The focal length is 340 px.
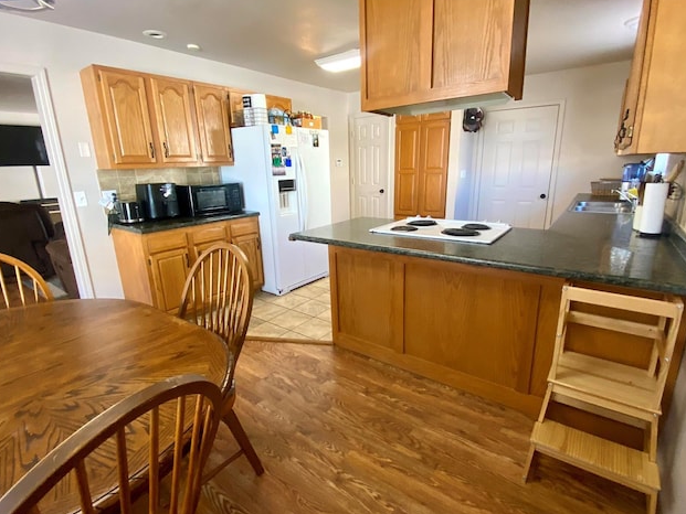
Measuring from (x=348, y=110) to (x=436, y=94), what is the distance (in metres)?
4.01

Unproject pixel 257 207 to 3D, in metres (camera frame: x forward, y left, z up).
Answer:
(3.58, 0.89, 0.52)

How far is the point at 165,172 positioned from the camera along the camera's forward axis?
131 inches

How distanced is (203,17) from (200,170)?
1.49m

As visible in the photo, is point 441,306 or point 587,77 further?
point 587,77

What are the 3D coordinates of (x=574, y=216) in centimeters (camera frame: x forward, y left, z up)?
(259, -178, 31)

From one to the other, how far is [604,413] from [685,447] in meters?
0.40

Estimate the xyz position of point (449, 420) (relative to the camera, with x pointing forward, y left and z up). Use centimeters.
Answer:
(182, -57, -88)

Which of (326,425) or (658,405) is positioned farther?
(326,425)

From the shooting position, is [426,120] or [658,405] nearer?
[658,405]

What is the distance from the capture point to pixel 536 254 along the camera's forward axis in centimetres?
157

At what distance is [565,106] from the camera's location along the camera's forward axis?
4.06 meters

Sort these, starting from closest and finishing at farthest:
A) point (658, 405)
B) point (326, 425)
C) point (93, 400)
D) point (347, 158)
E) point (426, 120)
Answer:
1. point (93, 400)
2. point (658, 405)
3. point (326, 425)
4. point (426, 120)
5. point (347, 158)

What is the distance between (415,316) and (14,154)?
7.40m

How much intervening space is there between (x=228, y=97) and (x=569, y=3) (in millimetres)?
2930

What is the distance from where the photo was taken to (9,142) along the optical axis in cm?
574

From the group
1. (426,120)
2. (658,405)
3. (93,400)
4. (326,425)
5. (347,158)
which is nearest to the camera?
(93,400)

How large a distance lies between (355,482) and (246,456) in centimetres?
49

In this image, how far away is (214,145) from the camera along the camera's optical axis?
11.1 feet

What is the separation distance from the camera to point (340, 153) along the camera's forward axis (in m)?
5.35

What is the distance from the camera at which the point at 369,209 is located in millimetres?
5543

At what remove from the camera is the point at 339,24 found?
8.70ft

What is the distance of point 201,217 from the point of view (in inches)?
127
